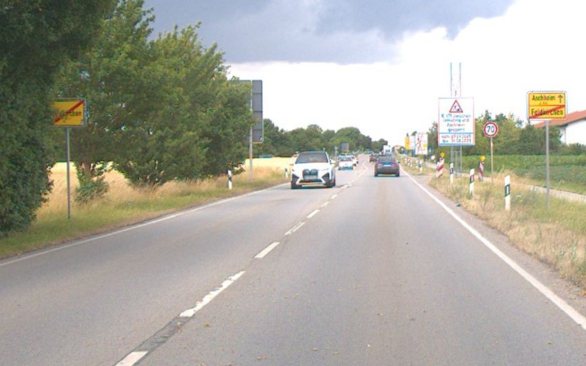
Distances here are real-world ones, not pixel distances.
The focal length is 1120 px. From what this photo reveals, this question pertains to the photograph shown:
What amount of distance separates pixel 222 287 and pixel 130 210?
736 inches

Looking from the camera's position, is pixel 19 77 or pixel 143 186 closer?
pixel 19 77

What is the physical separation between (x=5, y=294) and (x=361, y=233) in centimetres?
1043

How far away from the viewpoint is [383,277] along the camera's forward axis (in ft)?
46.9

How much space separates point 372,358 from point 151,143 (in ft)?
116

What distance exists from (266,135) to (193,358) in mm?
57472

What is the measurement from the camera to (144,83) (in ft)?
113

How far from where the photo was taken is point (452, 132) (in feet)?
199

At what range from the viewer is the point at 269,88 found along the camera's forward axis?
215 ft

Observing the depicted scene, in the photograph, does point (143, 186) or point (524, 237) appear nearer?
point (524, 237)

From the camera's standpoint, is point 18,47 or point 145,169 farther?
point 145,169

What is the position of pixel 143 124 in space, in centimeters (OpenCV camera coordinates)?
(-574, -217, 4431)

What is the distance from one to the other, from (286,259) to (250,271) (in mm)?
1734

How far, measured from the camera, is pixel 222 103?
45665mm

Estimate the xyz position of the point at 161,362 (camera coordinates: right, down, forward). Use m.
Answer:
(-0.96, 1.25, 8.42)

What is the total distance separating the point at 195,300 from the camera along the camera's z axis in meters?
12.1

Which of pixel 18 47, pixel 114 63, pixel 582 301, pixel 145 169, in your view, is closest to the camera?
pixel 582 301

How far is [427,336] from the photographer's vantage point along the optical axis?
9.53 meters

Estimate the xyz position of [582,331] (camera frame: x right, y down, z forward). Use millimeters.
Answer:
(2562, 1257, 9773)

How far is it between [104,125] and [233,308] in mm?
24035

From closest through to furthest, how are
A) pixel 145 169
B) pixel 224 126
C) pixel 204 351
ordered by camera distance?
pixel 204 351
pixel 145 169
pixel 224 126

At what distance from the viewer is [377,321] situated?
1046 centimetres

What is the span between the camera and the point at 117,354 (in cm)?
878
